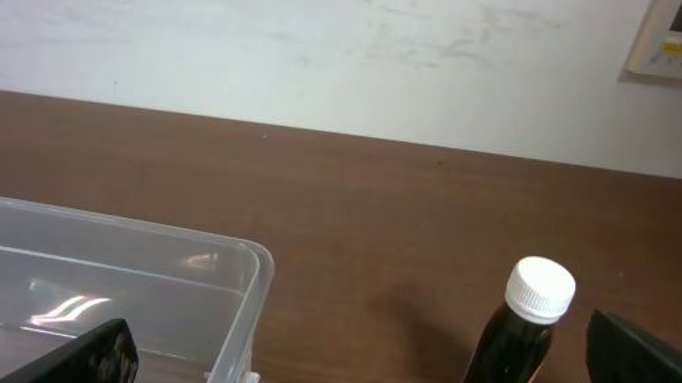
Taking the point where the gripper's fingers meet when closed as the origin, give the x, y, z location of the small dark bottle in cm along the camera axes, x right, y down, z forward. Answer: (8.7, 4.6, 12.4)
